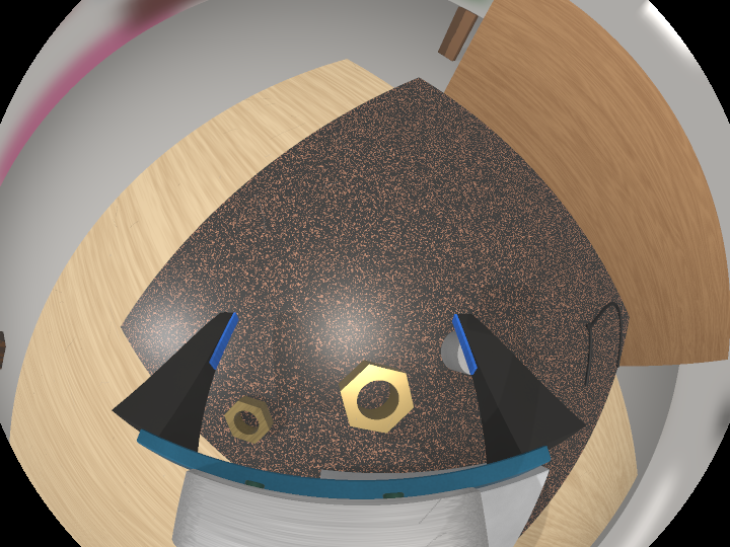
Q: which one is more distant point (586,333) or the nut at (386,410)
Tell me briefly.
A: Ranking point (586,333) and the nut at (386,410) by depth, the farther comes out as point (586,333).
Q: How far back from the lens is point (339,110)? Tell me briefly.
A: Along the camera's viewing axis, point (339,110) is 19.2 cm out.
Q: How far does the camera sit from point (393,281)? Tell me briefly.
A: Point (393,281) appears at a camera distance of 16.4 cm.
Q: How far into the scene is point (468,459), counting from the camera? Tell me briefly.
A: The distance between the lens and point (468,459) is 14.2 cm.
